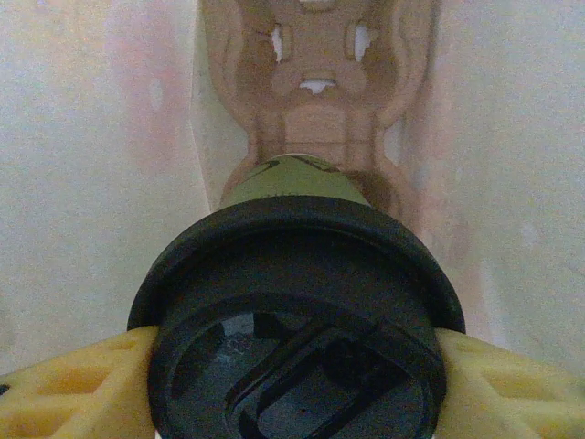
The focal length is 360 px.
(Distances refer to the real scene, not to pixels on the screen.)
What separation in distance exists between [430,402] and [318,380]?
0.024 metres

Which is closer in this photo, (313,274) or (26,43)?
(313,274)

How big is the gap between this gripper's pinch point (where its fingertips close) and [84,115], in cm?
20.2

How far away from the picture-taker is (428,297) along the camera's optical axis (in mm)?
90

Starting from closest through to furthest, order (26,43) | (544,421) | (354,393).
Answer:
(544,421)
(354,393)
(26,43)

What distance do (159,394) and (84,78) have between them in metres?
0.204

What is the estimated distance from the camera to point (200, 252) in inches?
3.23

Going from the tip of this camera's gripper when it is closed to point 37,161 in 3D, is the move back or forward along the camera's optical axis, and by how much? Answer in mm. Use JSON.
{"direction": "forward", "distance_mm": 133}

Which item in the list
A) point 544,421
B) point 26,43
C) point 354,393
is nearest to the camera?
point 544,421

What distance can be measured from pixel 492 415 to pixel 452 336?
2.5 cm

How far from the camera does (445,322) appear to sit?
0.092m

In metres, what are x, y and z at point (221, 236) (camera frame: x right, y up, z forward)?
(-0.015, -0.004, 0.080)

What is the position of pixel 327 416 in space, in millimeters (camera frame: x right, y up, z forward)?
(8, -44, 80)

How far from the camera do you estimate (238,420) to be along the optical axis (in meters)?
0.081

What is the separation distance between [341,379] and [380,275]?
2.4 centimetres

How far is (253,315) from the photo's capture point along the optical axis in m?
0.071

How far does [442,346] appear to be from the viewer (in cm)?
8.1

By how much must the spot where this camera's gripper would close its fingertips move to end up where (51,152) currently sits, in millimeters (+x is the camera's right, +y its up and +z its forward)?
(-153, 76, 131)

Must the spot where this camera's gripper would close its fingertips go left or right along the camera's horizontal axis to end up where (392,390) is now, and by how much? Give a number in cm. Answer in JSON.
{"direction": "right", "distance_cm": 2.0}

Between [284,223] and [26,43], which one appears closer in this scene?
[284,223]

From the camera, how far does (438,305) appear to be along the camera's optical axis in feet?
0.295

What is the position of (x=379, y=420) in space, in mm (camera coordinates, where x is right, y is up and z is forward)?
(20, -45, 80)

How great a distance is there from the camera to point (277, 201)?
8.3 centimetres

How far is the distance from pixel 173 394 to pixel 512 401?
6.6 centimetres

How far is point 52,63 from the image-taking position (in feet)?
0.690

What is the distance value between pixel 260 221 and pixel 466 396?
55 mm
